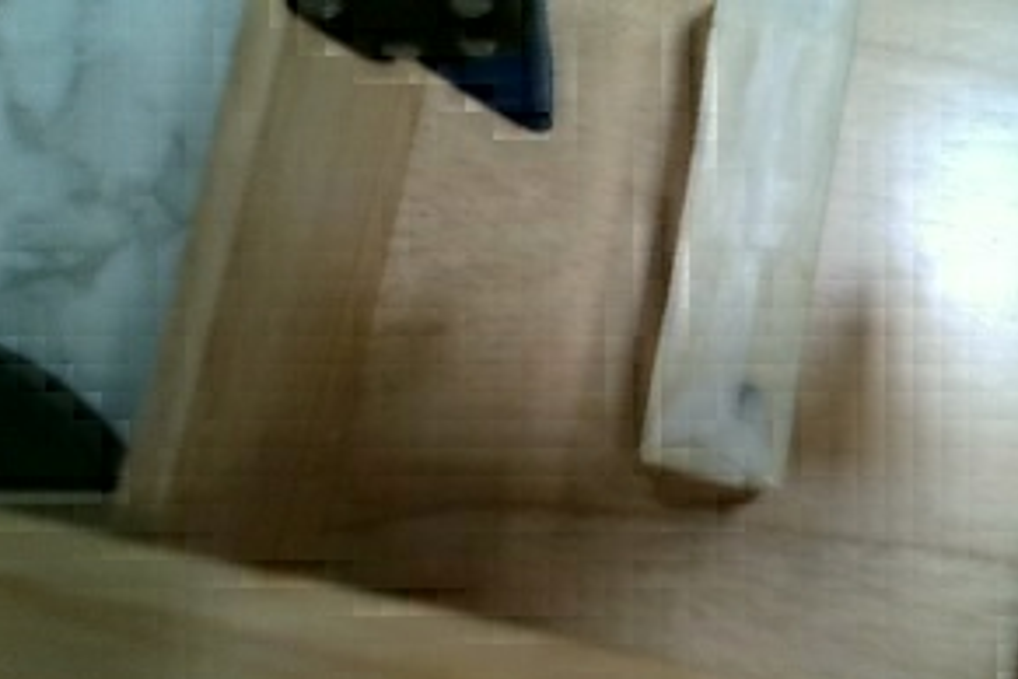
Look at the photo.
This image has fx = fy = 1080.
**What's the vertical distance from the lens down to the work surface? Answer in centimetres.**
28.9

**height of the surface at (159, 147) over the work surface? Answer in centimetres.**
0.0

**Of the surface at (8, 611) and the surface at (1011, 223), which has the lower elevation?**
surface at (1011, 223)

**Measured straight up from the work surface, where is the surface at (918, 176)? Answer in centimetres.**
3.0

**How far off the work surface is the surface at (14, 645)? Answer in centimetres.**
13.2

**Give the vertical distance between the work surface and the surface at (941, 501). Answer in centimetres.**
3.2

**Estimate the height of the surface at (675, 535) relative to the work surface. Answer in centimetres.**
3.2

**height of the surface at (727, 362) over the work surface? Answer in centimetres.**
6.2

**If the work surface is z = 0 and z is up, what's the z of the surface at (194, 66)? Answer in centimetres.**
0.0

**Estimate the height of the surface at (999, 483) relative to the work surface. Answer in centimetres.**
3.2

